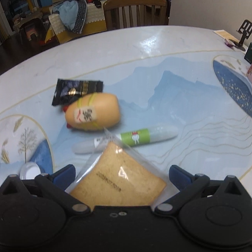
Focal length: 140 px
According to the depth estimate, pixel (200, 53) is 0.31 metres from the camera.
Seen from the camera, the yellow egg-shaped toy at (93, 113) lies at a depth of 0.16 metres.
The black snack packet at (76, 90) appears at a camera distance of 0.20 metres.
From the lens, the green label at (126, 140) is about 0.18 metres away.
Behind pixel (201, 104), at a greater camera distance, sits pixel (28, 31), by 1.76 metres.
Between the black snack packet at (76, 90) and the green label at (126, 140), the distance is 0.10 metres.
